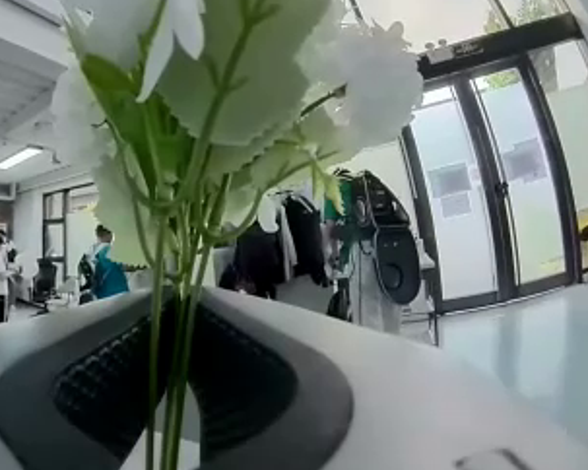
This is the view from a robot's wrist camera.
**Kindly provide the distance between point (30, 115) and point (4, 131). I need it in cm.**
63 centimetres

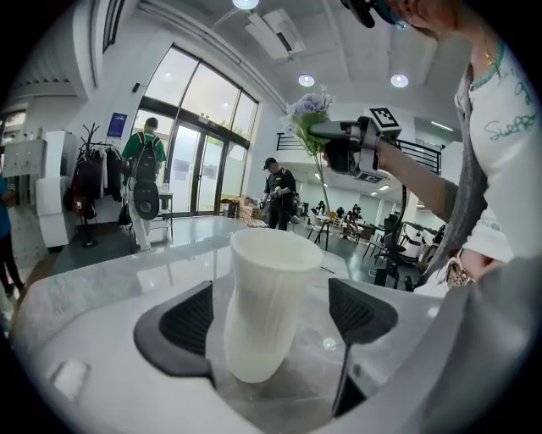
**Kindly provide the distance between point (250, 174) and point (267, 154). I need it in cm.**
118 centimetres

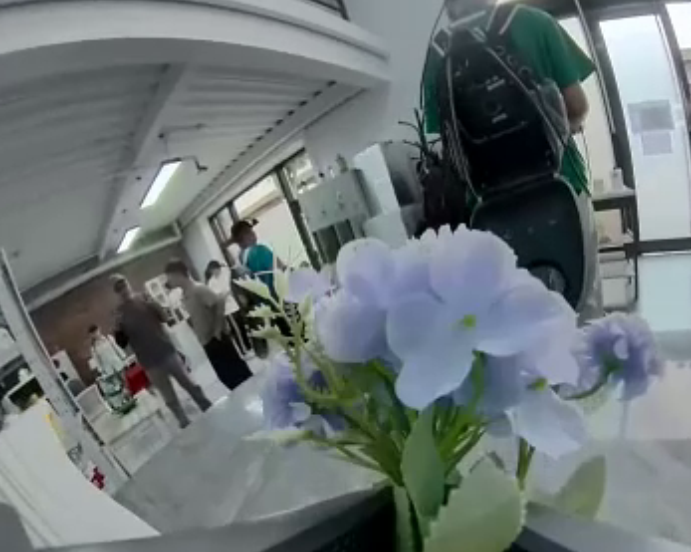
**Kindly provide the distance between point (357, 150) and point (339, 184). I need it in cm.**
57 centimetres

